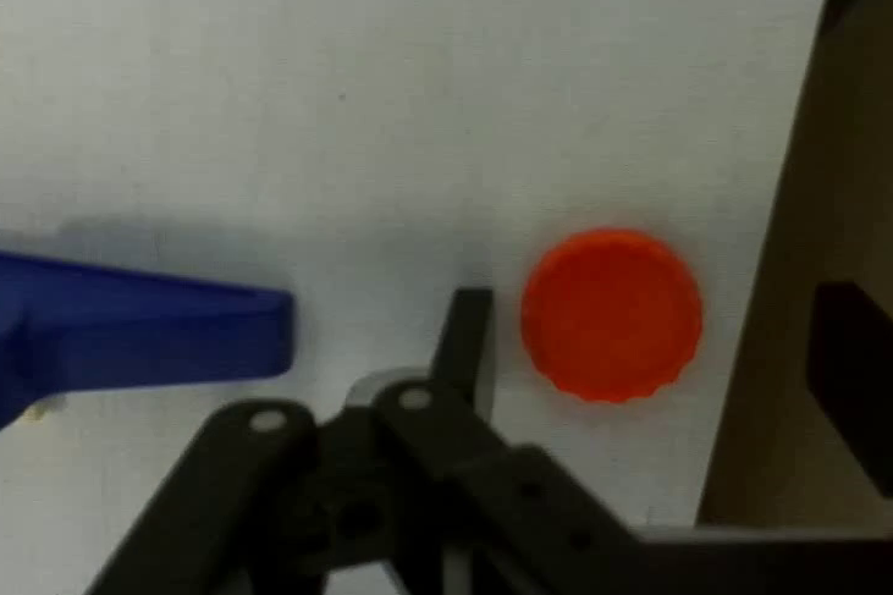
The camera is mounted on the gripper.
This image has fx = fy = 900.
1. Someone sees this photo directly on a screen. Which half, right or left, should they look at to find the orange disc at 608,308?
right
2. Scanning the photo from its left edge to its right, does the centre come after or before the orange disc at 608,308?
before
